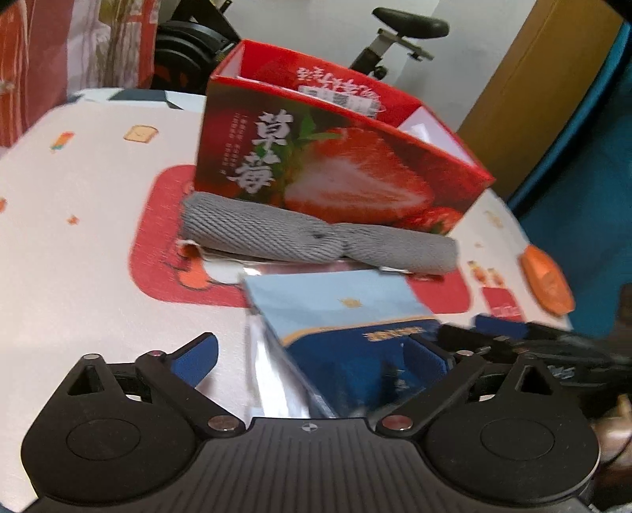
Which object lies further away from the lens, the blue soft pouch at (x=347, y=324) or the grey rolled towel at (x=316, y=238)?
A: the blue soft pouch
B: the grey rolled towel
B
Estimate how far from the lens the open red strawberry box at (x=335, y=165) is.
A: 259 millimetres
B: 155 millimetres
A
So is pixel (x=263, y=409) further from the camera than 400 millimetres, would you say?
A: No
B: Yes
A
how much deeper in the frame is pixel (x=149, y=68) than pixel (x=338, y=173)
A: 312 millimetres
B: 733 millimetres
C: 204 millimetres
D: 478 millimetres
A
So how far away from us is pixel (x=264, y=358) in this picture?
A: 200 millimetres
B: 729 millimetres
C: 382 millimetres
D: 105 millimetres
A
